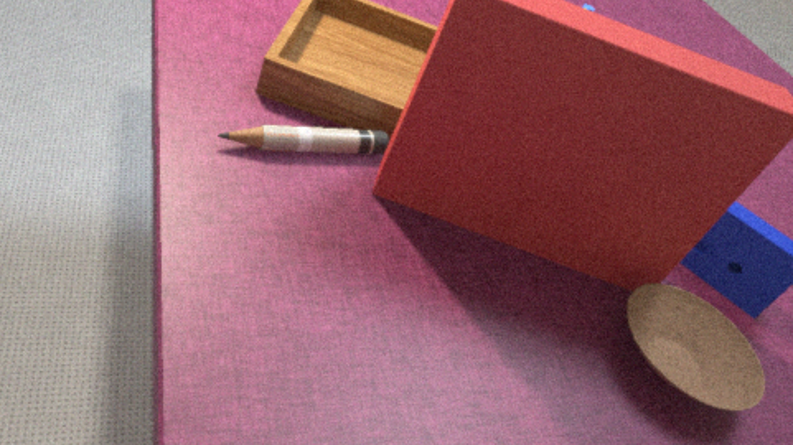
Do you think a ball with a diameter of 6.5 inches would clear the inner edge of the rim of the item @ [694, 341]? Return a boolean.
false
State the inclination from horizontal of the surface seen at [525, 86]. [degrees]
90 degrees
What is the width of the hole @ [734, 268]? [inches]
0.4 inches
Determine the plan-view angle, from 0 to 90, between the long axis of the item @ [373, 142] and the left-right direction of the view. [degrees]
20 degrees
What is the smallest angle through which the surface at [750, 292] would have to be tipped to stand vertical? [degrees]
0 degrees
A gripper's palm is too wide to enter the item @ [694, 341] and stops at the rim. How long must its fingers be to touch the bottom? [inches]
0.9 inches
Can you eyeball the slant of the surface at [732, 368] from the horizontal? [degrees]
39 degrees
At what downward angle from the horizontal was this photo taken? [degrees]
41 degrees
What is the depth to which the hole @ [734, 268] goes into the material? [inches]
0.5 inches
